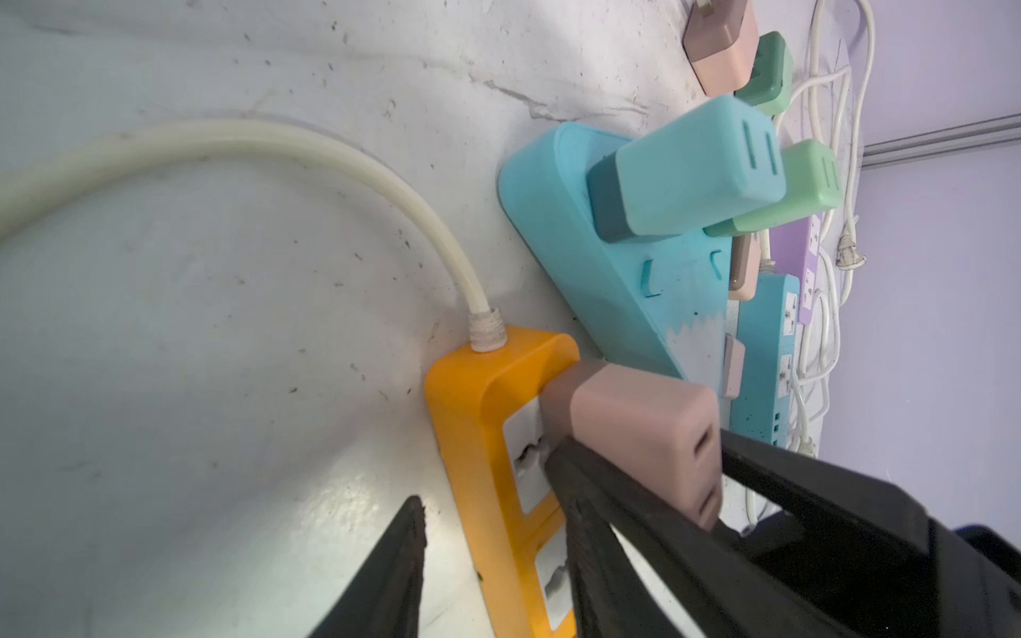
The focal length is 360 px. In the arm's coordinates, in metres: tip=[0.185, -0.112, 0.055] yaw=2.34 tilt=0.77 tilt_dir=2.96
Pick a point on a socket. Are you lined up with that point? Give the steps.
Socket: at (469, 442)
Spot straight below the gripper: (422, 459)
Gap right in the picture ~ 0.004 m
Gap up in the picture ~ 0.013 m
Picture right, in the arm's axes = (cos(yaw), sin(yaw)) = (cos(2.34), sin(2.34)) = (-0.696, 0.718)
Picture up, in the arm's axes = (-sin(yaw), cos(yaw)) = (-0.718, -0.696)
Move = gap right * picture right + gap up * picture up = 0.004 * (-0.696, 0.718) + 0.013 * (-0.718, -0.696) = (-0.012, -0.006) m
Goal = tip + move = (0.185, -0.112) + (-0.012, -0.006) = (0.173, -0.118) m
Length of the move = sqrt((-0.012)**2 + (-0.006)**2) = 0.013 m
Lined up (within 0.02 m)? 0.013 < 0.02, so yes
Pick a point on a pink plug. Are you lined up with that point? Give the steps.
Pink plug: at (636, 431)
Spot straight below the gripper: (422, 459)
Gap right in the picture ~ 0.028 m
Gap up in the picture ~ 0.022 m
Picture right, in the arm's axes = (cos(yaw), sin(yaw)) = (cos(2.34), sin(2.34)) = (-0.696, 0.718)
Picture up, in the arm's axes = (-sin(yaw), cos(yaw)) = (-0.718, -0.696)
Move = gap right * picture right + gap up * picture up = 0.028 * (-0.696, 0.718) + 0.022 * (-0.718, -0.696) = (-0.035, 0.005) m
Goal = tip + move = (0.185, -0.112) + (-0.035, 0.005) = (0.150, -0.107) m
Length of the move = sqrt((-0.035)**2 + 0.005**2) = 0.035 m
Lined up (within 0.02 m)? 0.035 >= 0.02, so no
